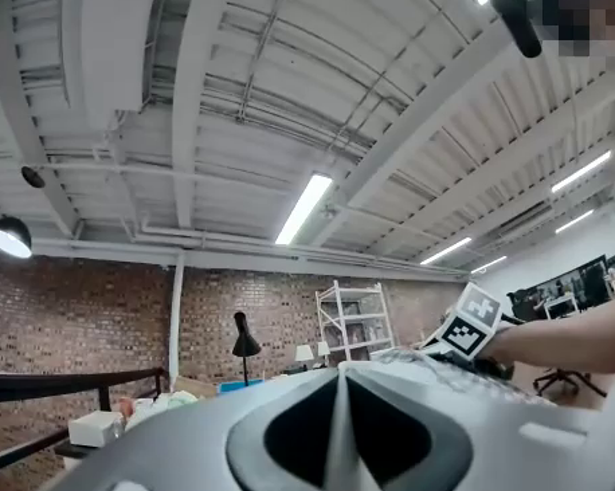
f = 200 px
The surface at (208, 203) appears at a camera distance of 2.64 metres.
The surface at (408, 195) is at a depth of 2.85 metres.
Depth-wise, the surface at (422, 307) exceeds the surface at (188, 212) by 1.98 metres.
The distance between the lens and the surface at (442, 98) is 1.33 metres.
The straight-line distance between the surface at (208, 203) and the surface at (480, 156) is 3.71 metres.
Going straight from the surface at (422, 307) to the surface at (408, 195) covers 3.01 metres.
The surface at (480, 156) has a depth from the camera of 2.10 metres.
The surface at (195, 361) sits 2.20 metres from the camera.
